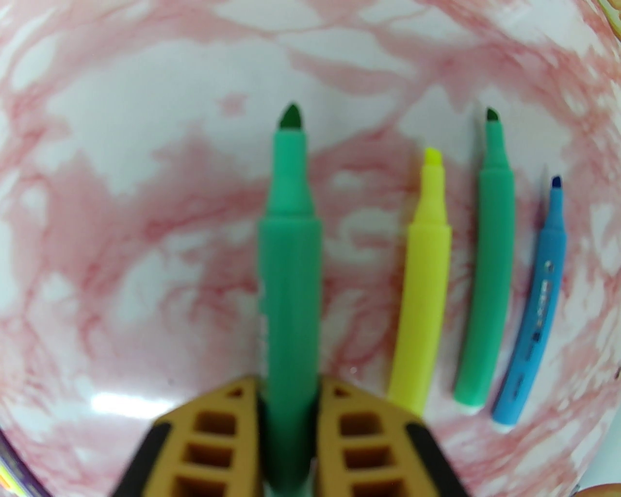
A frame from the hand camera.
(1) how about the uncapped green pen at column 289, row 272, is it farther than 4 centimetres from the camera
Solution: yes
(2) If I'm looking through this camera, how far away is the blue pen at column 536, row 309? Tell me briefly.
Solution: It's 10.5 centimetres away.
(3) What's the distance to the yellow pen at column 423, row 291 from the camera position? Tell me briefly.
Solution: The camera is 9.6 centimetres from the yellow pen at column 423, row 291.
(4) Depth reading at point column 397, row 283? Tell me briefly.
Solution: I'd estimate 10.7 centimetres.
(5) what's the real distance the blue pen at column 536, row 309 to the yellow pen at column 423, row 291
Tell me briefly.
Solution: Looks like 6.6 centimetres.
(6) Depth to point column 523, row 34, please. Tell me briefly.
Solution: 11.1 centimetres, roughly.
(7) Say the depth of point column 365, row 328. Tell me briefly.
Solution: 10.6 centimetres or so.
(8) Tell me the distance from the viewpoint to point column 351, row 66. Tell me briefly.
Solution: 10.3 centimetres or so.
